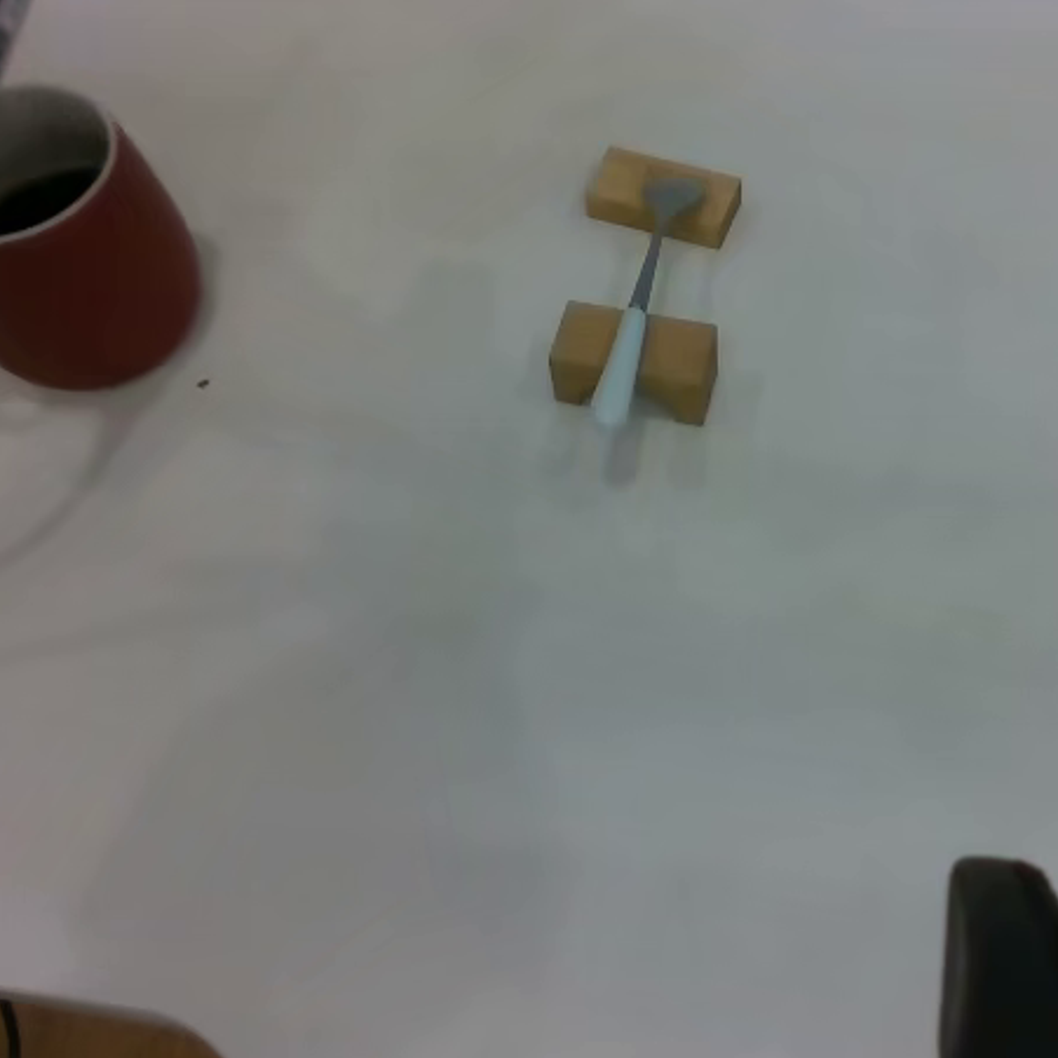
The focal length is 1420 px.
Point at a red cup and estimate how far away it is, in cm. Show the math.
Location: (78, 266)
Edge pixels: (82, 97), (82, 388)
Apparent span = 388 - 97 = 291 px
Actual span ≈ 11.0 cm
Depth = focal length * actual span / apparent span = 1420 * 11.0 / 291 = 53.7 cm
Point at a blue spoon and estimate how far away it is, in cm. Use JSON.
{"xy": [627, 348], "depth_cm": 52.8}
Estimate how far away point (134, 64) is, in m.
0.66
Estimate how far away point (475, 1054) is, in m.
0.43
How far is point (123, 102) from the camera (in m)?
0.65
